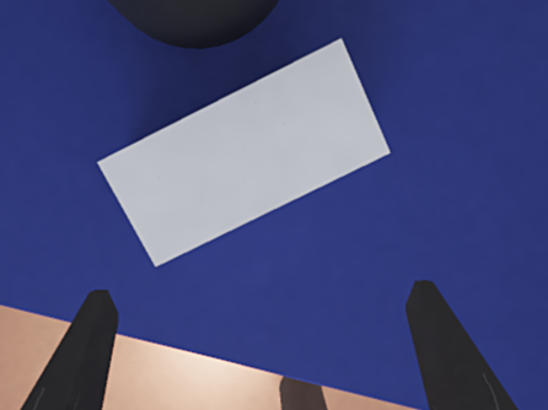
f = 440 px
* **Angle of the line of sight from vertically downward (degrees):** 8
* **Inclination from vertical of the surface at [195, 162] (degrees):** 90
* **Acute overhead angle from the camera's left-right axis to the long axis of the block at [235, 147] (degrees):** 26
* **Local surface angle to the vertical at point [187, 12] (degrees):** 0
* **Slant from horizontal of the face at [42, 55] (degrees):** 0
